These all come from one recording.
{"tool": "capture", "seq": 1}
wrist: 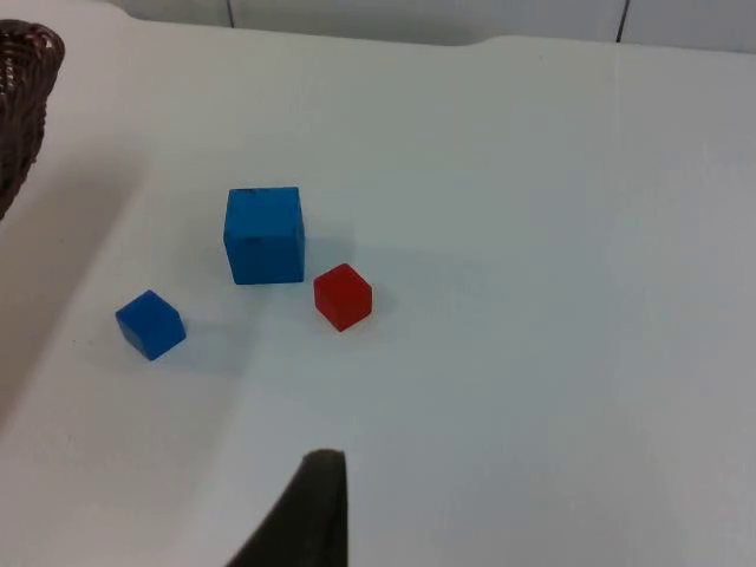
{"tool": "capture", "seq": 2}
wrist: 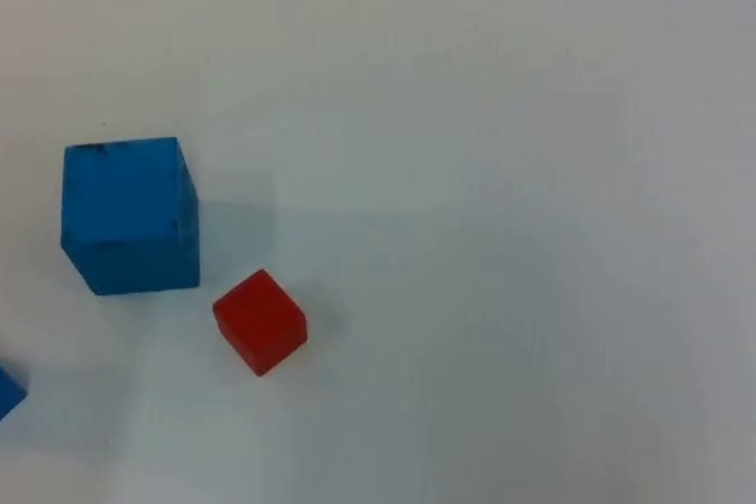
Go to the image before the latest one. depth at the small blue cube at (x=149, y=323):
46.2 centimeters
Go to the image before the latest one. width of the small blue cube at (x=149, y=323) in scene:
3.7 centimeters
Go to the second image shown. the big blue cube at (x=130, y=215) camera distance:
35.9 centimeters
